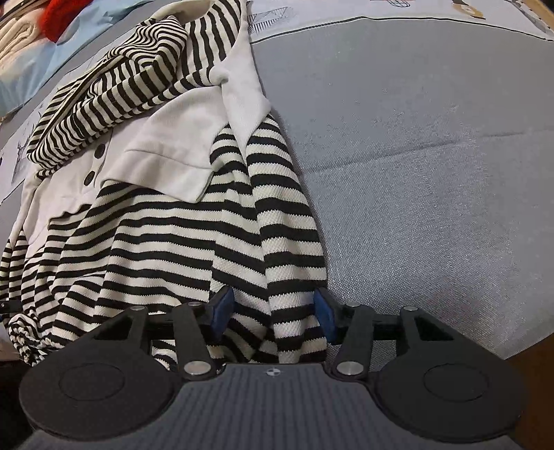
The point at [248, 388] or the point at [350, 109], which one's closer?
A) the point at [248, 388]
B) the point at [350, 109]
A
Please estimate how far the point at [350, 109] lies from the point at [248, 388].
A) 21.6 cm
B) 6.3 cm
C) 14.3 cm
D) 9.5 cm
A
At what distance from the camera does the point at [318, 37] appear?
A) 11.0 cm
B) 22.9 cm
B
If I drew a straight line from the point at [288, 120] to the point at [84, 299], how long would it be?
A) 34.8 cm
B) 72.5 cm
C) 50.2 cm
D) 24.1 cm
D
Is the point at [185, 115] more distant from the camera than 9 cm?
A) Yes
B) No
A
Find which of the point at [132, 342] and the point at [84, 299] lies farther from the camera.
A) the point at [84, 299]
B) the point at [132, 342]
A
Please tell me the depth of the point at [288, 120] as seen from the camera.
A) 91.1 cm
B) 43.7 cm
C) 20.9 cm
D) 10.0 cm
C
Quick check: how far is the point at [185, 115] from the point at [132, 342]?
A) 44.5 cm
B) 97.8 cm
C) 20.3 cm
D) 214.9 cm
C
